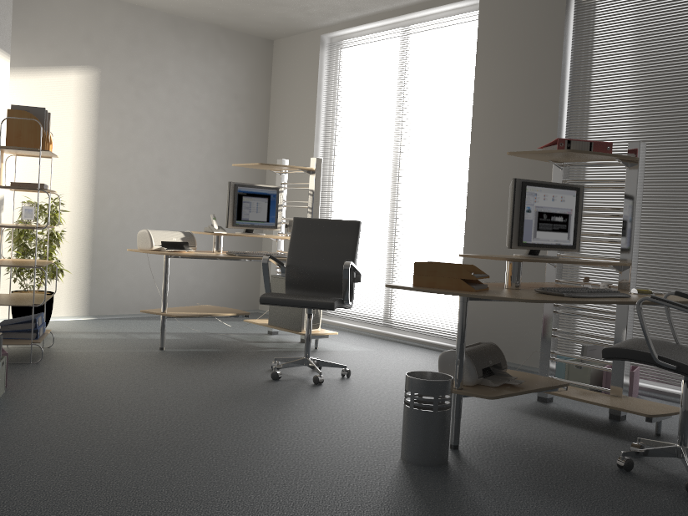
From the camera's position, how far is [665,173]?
4940mm

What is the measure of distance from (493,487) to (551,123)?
332cm

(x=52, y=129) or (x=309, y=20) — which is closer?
(x=52, y=129)

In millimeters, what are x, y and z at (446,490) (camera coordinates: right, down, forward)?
(396, 901, 2886)

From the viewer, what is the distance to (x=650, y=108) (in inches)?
198

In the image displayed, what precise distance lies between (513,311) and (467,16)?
250cm

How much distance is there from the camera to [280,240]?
21.6ft

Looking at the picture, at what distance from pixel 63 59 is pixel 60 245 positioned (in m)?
1.67

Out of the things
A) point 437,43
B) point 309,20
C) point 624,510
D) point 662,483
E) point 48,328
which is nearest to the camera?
point 624,510

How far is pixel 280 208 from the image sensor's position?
6.27 metres

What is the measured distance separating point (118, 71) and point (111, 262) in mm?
1803

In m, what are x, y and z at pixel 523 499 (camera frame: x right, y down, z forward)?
(0.68, 0.92, 2.84)

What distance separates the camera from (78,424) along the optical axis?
11.3 feet

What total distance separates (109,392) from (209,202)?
12.5 feet

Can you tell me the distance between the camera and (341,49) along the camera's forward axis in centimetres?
739

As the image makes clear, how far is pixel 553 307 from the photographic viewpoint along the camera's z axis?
177 inches

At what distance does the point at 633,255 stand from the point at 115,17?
513cm

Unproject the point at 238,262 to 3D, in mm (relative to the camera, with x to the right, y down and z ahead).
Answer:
(-1141, 49, 7974)

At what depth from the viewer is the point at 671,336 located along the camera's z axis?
4.90m

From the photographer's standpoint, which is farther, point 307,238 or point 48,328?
point 48,328

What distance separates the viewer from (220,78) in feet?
25.1

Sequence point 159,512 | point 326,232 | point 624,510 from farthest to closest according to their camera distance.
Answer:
point 326,232 > point 624,510 > point 159,512

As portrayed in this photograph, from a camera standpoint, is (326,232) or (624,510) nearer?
(624,510)
